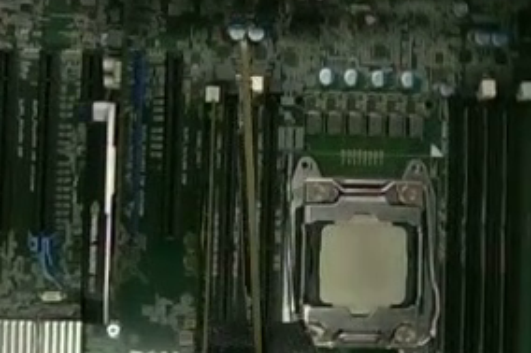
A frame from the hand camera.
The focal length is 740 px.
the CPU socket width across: 69mm.
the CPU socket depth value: 362mm.
